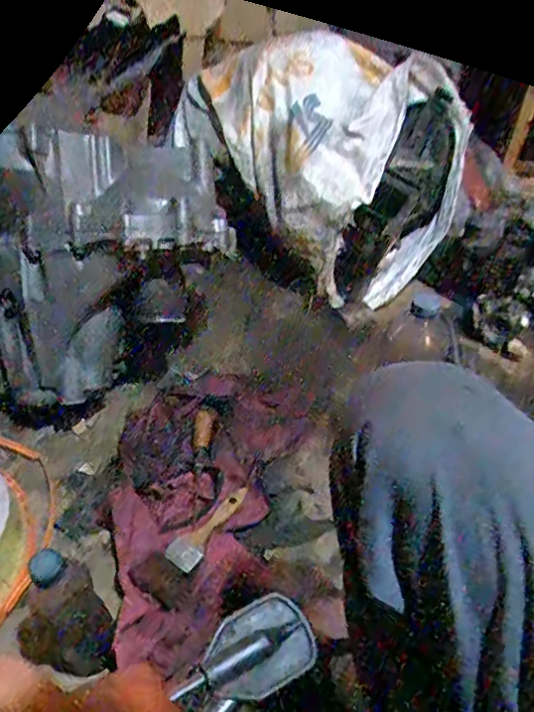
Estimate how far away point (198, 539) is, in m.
0.773
